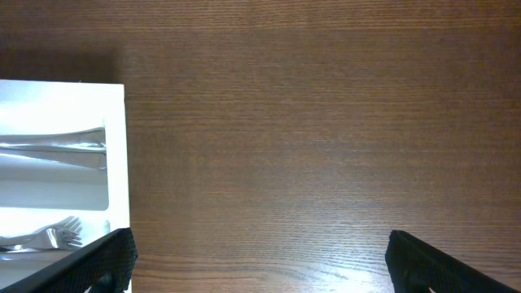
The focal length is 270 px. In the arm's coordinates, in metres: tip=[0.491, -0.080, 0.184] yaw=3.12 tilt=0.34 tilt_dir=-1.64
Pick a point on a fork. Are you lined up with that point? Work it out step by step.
Fork: pixel (54, 238)
Where the gripper would land: (255, 161)
Error right in the image ≈ -0.220 m
Error up in the image ≈ -0.088 m
Image right, in the arm's axes = (cos(yaw), sin(yaw)) = (cos(3.12), sin(3.12)) = (-1.000, 0.022)
Image up, in the arm's axes = (-sin(yaw), cos(yaw)) = (-0.022, -1.000)
Move = error right × image right + error up × image up = -0.220 × (-1.000, 0.022) + (-0.088) × (-0.022, -1.000) = (0.222, 0.083) m
New position = tip + move = (0.491, -0.080) + (0.222, 0.083) = (0.713, 0.003) m
Length of the move = √(0.222² + 0.083²) = 0.237 m
Lined up (within 0.02 m)? 0.237 ≥ 0.02, so no
